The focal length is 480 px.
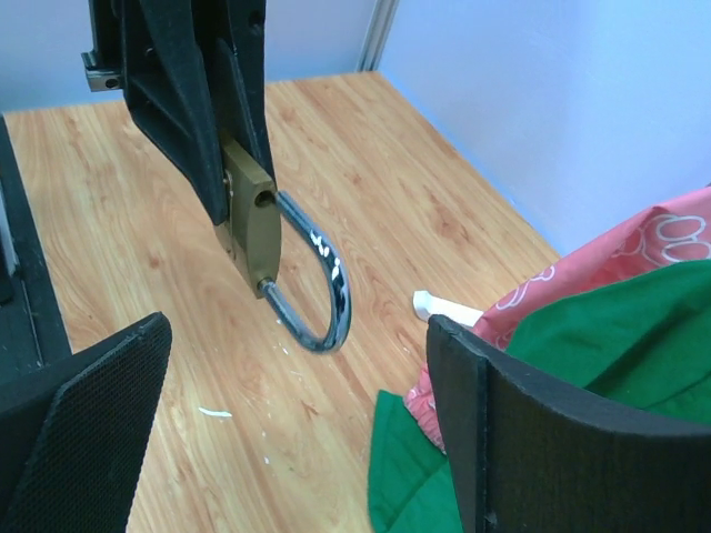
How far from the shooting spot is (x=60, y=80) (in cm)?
72.9

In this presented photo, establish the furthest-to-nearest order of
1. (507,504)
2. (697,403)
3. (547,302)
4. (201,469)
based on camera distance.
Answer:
(201,469)
(547,302)
(697,403)
(507,504)

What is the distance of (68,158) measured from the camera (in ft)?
2.10

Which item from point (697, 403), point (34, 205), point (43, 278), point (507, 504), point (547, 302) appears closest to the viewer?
point (507, 504)

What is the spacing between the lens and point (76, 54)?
0.71 meters

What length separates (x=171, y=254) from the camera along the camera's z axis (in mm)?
590

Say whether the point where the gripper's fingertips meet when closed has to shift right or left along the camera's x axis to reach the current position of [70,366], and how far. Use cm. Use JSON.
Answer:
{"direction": "left", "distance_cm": 4.1}

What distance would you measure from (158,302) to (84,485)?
486 mm

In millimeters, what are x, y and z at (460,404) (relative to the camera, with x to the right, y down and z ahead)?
(25, 33, 117)

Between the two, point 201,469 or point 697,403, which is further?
point 201,469

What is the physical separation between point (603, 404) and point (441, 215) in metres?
0.71

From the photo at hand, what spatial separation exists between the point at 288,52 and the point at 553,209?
56.6 cm

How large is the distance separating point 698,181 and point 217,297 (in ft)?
2.01

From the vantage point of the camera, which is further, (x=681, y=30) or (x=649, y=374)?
(x=681, y=30)

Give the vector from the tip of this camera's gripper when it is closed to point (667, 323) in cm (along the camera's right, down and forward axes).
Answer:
(17.8, 1.1, 10.9)

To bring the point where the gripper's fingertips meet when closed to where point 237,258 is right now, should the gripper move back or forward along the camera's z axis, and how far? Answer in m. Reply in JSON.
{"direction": "forward", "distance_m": 0.072}

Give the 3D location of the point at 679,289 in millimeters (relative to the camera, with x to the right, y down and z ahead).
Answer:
(157, 11, 243)

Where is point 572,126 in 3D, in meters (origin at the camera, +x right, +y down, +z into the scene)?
(0.320, -0.209, 0.730)

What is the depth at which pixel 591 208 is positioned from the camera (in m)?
0.74

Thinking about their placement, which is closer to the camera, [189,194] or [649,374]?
[649,374]

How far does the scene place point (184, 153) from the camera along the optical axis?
216 mm

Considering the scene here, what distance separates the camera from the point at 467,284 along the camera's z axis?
2.282 ft

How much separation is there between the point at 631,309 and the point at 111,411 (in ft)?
0.85

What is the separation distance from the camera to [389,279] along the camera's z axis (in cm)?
66.2

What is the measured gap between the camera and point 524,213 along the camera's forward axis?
0.83m

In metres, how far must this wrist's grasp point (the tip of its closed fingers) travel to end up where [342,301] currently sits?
0.03

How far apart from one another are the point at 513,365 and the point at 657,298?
0.19 metres
